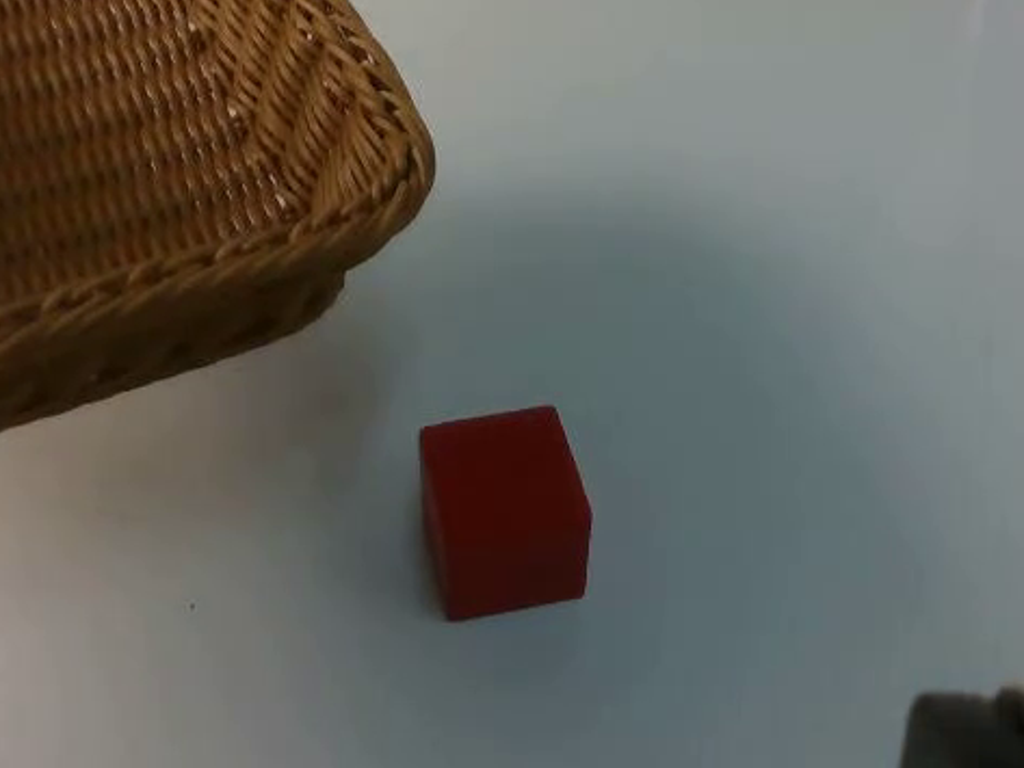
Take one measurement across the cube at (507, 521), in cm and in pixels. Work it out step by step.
Physical size ≈ 6.7 cm
Opposite edges: (488, 417), (524, 606)
Apparent size = √((524 − 488)² + (606 − 417)²) = 192 px
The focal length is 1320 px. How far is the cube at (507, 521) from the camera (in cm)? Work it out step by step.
Depth = focal length × physical size ÷ apparent size = 1320 × 6.7 ÷ 192 = 46.1 cm
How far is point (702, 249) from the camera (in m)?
0.588
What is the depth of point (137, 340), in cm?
39.7
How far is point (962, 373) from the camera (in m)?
0.537
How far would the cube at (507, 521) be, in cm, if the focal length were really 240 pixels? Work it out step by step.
Depth = focal length × physical size ÷ apparent size = 240 × 6.7 ÷ 192 = 8.4 cm
